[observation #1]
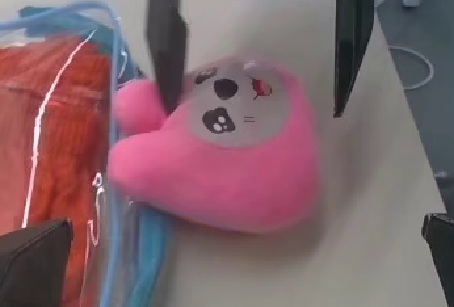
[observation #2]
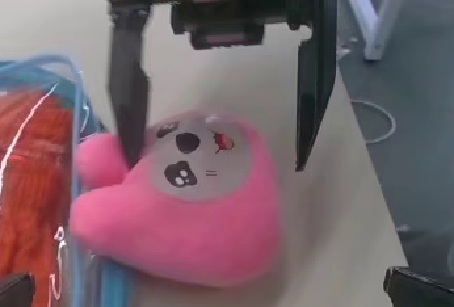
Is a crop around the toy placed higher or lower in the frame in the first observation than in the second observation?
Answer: higher
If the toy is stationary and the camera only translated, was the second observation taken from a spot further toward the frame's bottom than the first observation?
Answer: no
